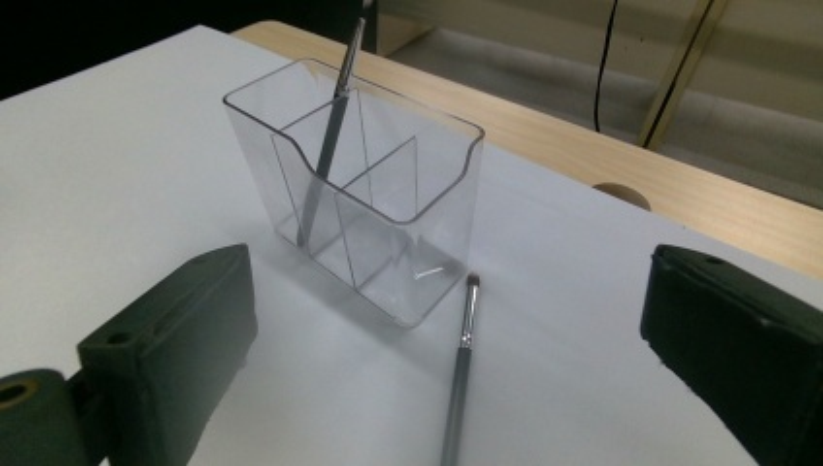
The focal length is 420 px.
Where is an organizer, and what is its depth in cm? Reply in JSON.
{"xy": [373, 210], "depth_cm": 18.0}
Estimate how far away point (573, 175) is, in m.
0.35
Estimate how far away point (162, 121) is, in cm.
39.0
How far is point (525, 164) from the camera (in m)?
0.33
